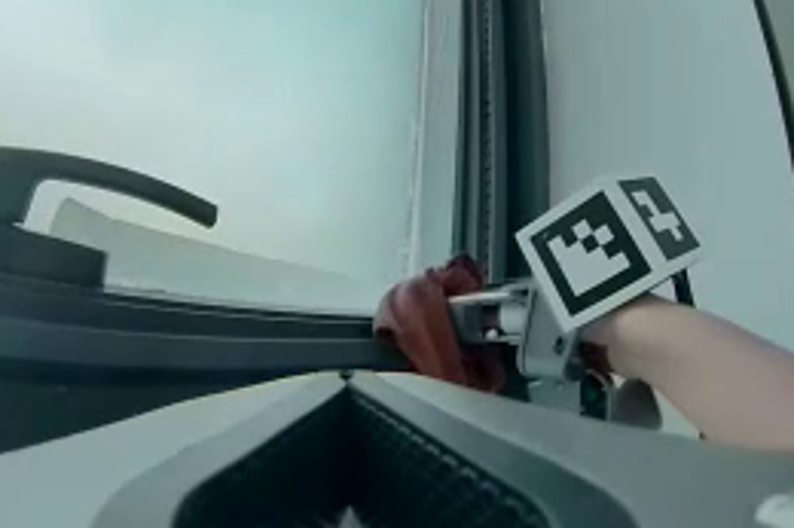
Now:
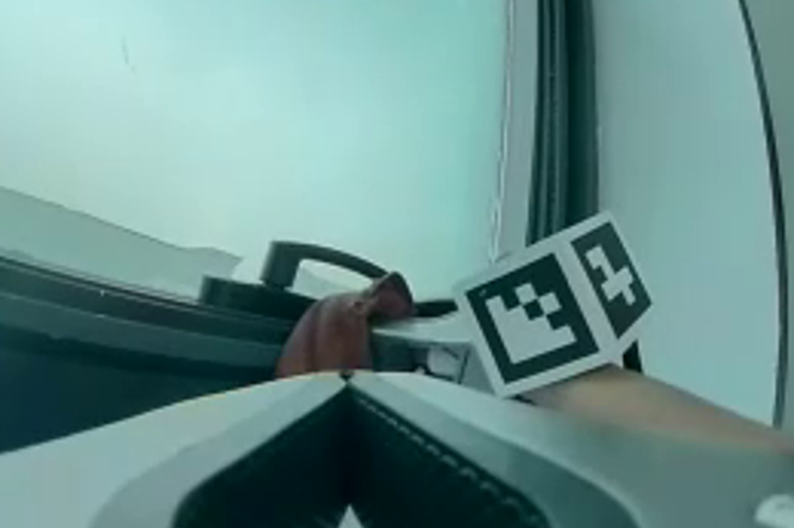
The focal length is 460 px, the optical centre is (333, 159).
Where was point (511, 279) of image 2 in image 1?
moved
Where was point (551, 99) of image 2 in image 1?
out of view
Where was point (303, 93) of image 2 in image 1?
out of view
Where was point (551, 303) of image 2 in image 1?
moved
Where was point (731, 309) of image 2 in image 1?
[737, 234]
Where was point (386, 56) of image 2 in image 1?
out of view
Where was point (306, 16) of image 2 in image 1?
out of view
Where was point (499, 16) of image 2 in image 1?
out of view
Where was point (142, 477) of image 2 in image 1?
on the gripper
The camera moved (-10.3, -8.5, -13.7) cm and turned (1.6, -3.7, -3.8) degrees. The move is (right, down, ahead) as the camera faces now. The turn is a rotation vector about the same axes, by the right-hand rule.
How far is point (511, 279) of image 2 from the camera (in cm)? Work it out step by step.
In image 1: it moved, so can't triangulate
Estimated depth ~ 21.4 cm
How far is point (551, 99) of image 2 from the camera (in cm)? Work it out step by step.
In image 1: out of view, so can't triangulate
Estimated depth ~ 67.9 cm
